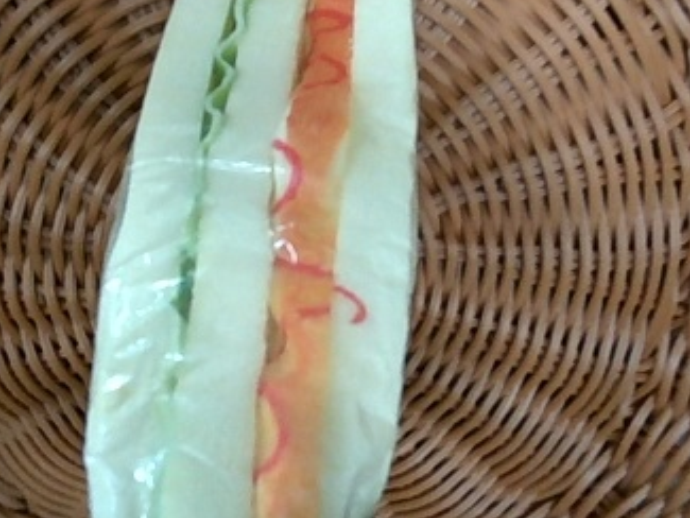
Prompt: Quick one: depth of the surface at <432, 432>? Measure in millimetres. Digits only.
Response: 232

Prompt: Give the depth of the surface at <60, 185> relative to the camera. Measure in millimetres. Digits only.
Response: 203

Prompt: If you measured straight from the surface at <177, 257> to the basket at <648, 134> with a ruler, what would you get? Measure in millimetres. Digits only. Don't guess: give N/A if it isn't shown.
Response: 129

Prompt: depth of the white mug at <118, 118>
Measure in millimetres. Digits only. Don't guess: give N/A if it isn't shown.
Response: N/A

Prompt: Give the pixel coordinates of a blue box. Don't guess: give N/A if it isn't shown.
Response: N/A

